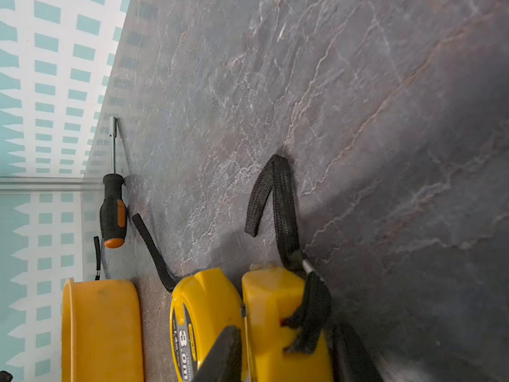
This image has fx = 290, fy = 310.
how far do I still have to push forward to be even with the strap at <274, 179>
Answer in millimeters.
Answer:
Still 64 millimeters.
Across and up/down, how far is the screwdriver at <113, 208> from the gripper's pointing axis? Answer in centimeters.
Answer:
Move the gripper 23 centimeters left and 11 centimeters down.
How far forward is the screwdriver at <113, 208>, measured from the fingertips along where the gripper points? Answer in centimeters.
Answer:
Close to 26 centimeters.
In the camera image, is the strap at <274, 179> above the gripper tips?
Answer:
Yes.
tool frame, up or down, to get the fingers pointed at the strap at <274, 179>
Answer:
In the end effector's frame, the vertical direction toward the strap at <274, 179> is up.
